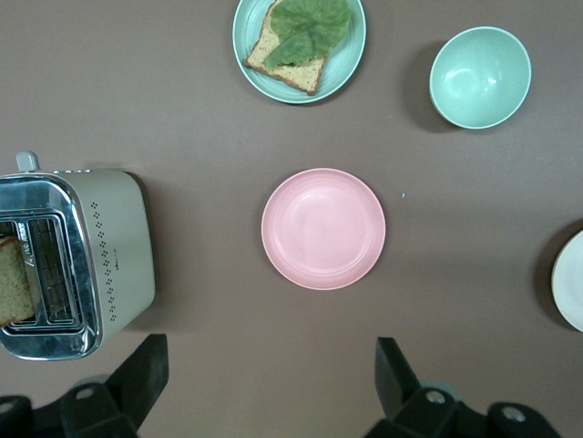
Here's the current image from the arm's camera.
depth of the point at x=143, y=115
A: 1.060 m
B: 0.586 m
Answer: B
How far from the camera would you say the point at x=175, y=276 is?
A: 0.068 m
B: 0.628 m
C: 0.143 m
D: 0.300 m
Answer: B
Is distance camera to the pink plate at pixel x=322, y=228 smaller than 0.3 m?
A: No
B: Yes
Answer: A
Is it the point at x=19, y=278 or the point at x=74, y=33 that's closer to the camera?
A: the point at x=19, y=278
B: the point at x=74, y=33
Answer: A
Along the camera's viewing axis, how much farther is the point at x=363, y=166 than the point at x=107, y=273?
A: 0.345 m
B: 0.090 m
C: 0.176 m
Answer: B
